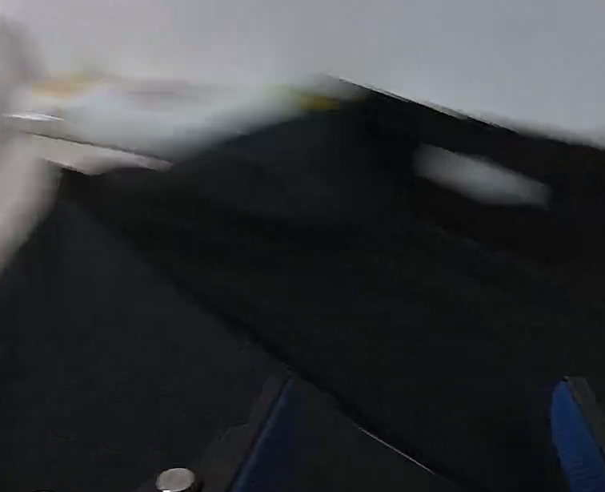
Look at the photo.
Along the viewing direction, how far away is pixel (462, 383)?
roughly 20.4 cm

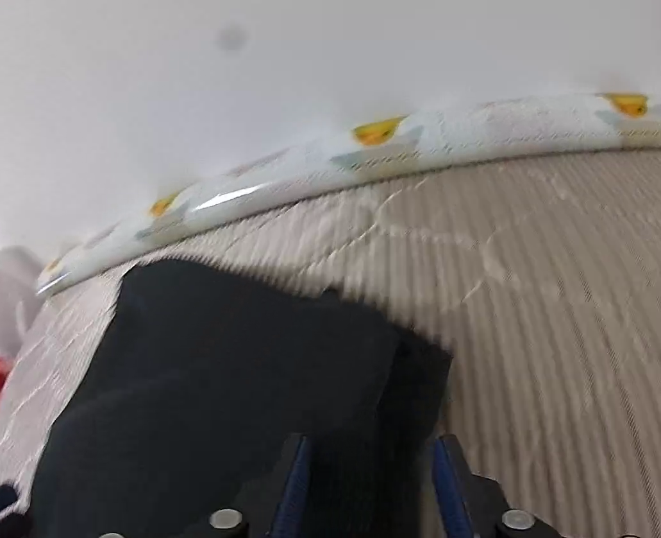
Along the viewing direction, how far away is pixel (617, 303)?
roughly 19.3 cm

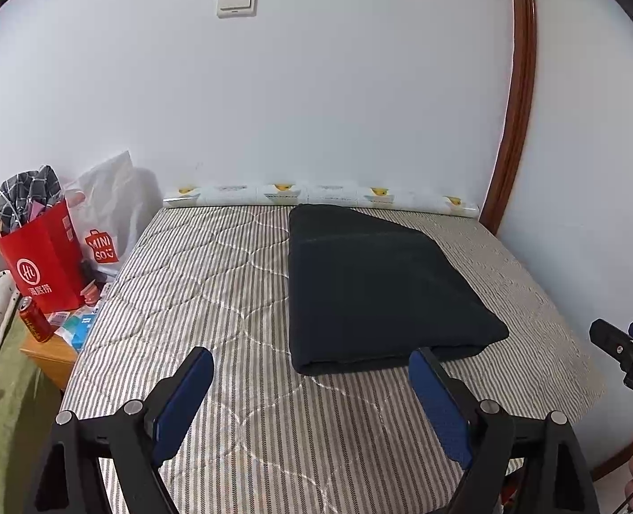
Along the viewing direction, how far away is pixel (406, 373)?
roughly 30.4 cm

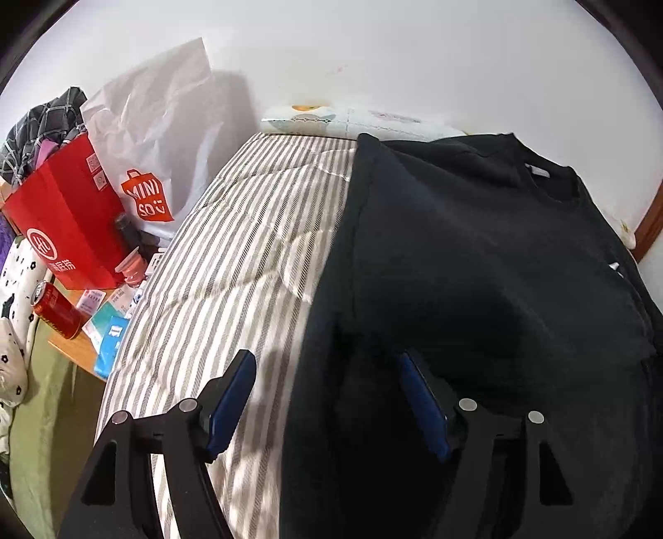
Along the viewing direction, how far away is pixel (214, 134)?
roughly 28.4 cm

